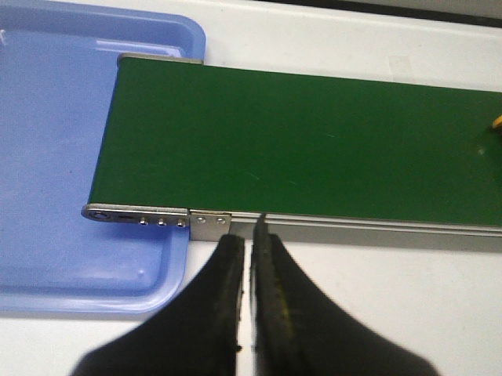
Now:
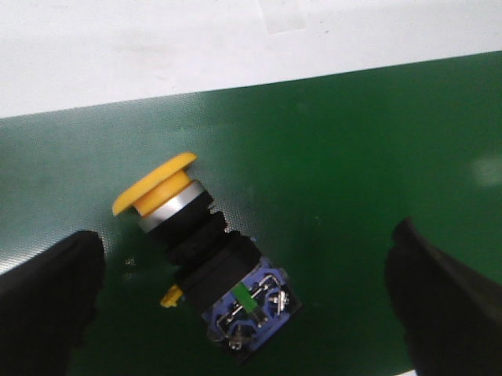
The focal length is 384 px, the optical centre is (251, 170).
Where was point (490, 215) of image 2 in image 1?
out of view
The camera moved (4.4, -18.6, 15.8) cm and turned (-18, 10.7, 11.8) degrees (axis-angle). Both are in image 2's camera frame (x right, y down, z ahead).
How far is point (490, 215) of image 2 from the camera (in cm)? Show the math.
Match in image 1: out of view, so can't triangulate
Depth ≈ 21.6 cm
